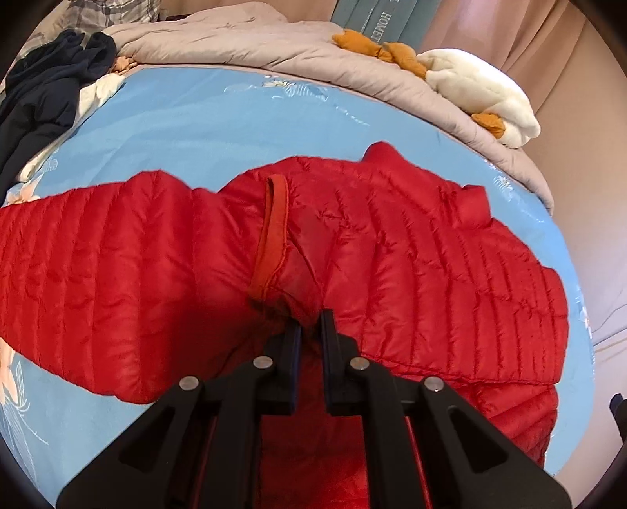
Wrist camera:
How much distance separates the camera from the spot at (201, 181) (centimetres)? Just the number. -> 19.4
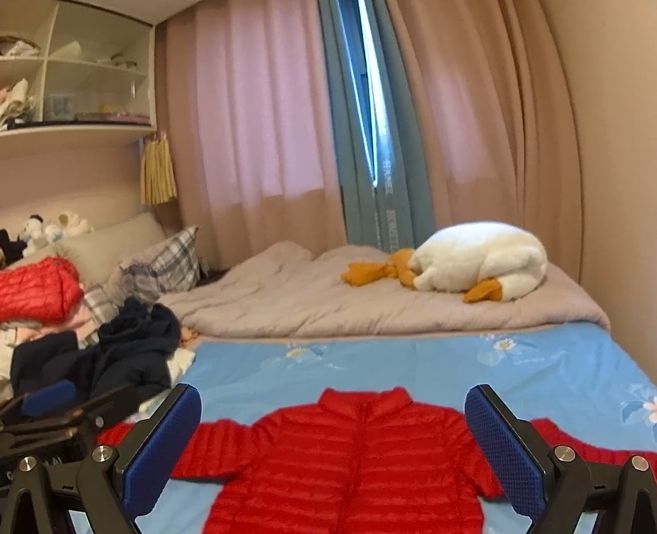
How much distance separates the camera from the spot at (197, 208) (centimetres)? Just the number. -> 175.0
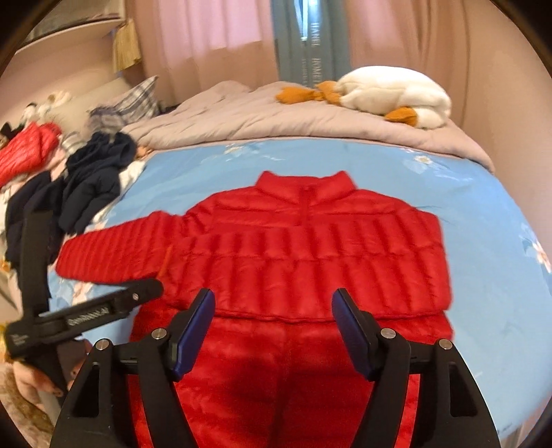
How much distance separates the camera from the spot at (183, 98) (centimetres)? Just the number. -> 121.0
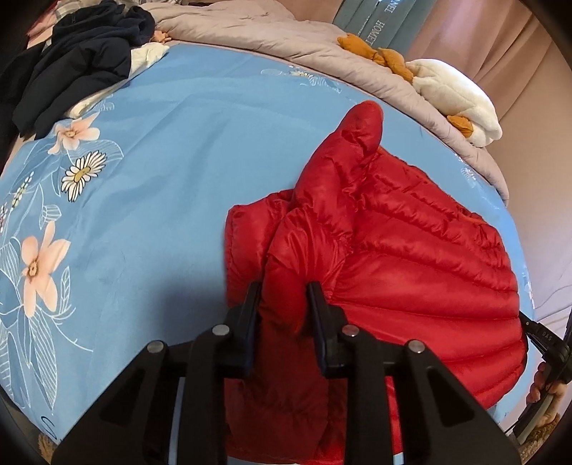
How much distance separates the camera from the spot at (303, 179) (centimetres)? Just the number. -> 14.1
